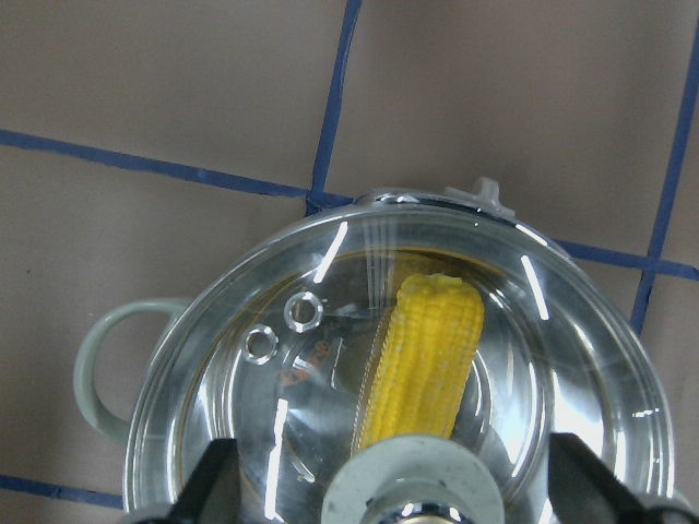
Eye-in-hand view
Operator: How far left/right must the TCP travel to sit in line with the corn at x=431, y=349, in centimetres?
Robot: 2.8 right
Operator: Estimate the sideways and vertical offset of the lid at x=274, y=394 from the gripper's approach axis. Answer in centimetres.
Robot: 5.9 left; 3.4 down
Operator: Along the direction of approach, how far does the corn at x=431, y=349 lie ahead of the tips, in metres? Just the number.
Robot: 0.103
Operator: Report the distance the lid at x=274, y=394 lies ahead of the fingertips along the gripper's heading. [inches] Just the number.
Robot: 5.4
